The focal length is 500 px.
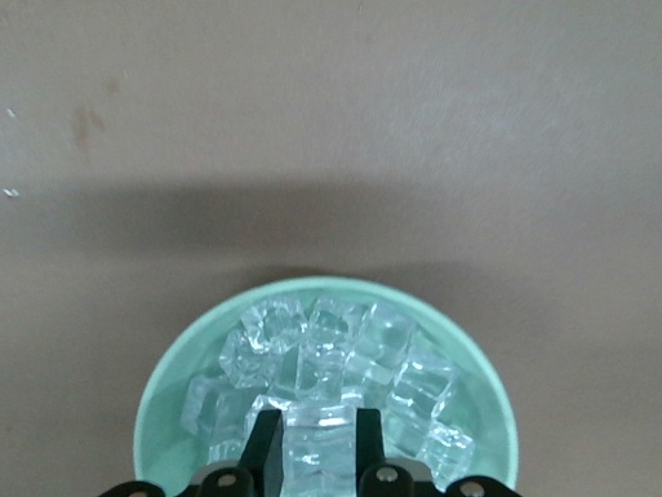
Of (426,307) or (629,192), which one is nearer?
(426,307)

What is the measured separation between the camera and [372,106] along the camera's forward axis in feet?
0.674

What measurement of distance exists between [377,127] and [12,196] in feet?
0.521

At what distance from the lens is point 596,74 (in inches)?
7.84

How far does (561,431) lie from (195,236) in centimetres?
18.8

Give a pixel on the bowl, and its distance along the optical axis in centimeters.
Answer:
(161,396), 18.0 centimeters

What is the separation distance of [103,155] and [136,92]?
0.098 feet

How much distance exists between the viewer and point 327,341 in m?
0.199

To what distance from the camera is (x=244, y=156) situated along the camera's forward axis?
0.693 feet

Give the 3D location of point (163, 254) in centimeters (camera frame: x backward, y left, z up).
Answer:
(-21.9, 7.3, -0.3)

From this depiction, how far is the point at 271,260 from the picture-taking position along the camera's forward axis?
217 mm

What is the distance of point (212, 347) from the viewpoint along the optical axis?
0.644ft

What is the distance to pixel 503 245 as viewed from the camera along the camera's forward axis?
212 millimetres

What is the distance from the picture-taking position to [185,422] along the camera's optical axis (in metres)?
0.198

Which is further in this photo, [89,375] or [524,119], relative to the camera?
[89,375]

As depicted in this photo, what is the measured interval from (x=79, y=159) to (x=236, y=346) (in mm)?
104

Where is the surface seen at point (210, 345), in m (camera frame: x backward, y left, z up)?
(-0.194, 0.046, -0.037)

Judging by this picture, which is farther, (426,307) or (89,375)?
(89,375)

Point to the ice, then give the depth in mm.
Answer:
(324, 338), 199 mm
